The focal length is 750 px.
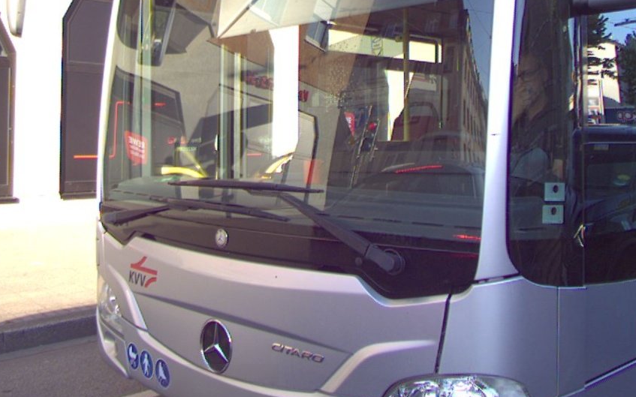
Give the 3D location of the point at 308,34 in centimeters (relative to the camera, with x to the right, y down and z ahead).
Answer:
(-7, -112, 523)

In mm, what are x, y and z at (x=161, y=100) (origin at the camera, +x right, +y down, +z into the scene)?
(-874, -527, 4077)

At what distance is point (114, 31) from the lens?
12.7 feet

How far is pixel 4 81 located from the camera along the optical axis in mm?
9390

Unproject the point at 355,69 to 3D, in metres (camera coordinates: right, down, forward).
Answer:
(0.18, -0.61, 3.68)

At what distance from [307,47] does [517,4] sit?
2.83 meters

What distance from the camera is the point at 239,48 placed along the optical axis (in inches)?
185

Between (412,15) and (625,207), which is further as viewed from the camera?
(412,15)

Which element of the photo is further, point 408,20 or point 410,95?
point 408,20

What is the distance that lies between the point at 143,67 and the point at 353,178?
1777 mm

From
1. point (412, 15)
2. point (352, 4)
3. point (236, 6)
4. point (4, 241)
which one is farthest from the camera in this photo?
point (4, 241)

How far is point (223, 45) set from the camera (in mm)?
4641

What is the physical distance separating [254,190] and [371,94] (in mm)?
1099

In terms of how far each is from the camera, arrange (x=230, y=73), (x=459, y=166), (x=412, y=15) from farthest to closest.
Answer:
(x=412, y=15), (x=230, y=73), (x=459, y=166)

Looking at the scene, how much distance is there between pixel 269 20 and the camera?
129 inches

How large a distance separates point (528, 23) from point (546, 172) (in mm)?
482

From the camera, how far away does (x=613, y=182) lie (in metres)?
3.05

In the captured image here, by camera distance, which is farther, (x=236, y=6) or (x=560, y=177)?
(x=236, y=6)

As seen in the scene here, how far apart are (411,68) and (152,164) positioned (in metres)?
1.75

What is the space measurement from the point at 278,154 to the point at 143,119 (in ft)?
3.40

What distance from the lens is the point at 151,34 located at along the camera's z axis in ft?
13.5

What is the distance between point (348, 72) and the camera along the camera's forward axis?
12.3ft

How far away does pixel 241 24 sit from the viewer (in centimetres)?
340
